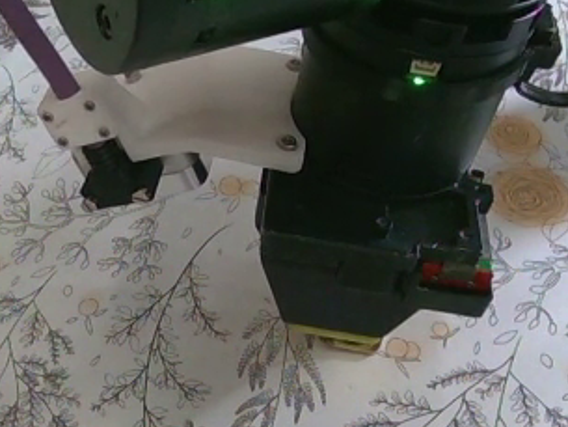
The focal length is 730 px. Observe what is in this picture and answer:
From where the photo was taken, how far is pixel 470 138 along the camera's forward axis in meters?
0.207

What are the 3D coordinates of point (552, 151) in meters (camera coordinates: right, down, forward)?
(0.130, -0.029, 0.378)

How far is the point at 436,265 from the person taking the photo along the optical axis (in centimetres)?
20.7

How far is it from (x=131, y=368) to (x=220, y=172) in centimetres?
11.7

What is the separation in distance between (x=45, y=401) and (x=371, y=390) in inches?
5.16

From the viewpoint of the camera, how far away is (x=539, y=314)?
315 mm

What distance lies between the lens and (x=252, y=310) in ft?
1.026

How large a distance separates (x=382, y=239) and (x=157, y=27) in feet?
0.327

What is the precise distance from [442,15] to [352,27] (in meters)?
0.020

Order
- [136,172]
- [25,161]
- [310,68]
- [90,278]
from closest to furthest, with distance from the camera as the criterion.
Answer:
1. [310,68]
2. [136,172]
3. [90,278]
4. [25,161]

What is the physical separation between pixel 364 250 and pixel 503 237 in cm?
16.0

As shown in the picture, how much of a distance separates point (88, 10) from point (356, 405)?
19.7 cm

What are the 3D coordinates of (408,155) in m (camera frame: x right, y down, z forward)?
(0.033, -0.015, 0.203)

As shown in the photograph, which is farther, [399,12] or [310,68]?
[310,68]

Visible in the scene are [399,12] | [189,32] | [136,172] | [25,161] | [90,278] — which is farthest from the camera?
[25,161]

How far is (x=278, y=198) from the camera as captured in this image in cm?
20.8

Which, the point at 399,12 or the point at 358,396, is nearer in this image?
the point at 399,12

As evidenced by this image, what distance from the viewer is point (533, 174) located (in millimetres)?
368

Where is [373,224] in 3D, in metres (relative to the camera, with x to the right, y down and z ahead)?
(0.024, 0.003, 0.206)

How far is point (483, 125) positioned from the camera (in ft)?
0.682

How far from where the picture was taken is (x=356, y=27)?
179mm

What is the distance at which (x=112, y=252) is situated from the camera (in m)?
0.333
